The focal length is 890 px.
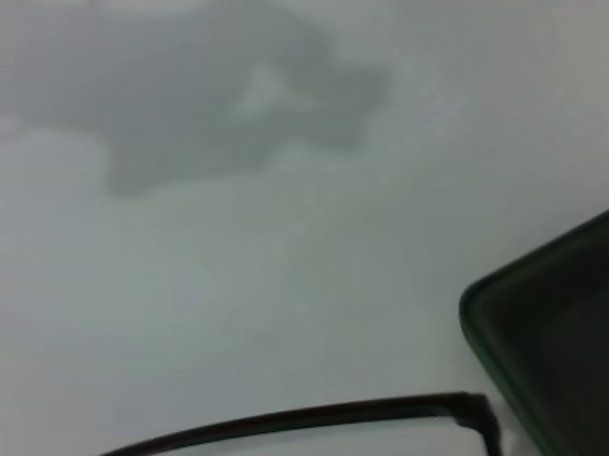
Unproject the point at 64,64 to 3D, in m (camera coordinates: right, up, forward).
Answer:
(-0.087, 0.060, 0.330)

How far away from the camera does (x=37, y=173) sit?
30.7 centimetres

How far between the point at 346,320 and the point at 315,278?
0.018m

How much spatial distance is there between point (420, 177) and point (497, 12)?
0.070 metres

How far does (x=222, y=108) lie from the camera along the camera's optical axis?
309 millimetres

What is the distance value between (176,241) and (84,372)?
5.0 centimetres

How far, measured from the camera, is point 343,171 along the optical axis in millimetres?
288

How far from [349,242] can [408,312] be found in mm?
30

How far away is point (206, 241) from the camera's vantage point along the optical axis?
0.283 metres

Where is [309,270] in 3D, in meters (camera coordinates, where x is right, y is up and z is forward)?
(0.002, -0.013, 0.272)

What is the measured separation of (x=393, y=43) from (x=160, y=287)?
116 millimetres

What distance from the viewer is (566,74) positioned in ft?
0.958

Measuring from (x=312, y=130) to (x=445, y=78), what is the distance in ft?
0.154

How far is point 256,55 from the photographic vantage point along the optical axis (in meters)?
0.318

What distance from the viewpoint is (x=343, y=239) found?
275 millimetres

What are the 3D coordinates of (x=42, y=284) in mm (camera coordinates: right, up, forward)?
(-84, -18, 285)

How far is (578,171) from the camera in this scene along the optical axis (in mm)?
271

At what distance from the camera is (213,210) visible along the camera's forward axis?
289 millimetres
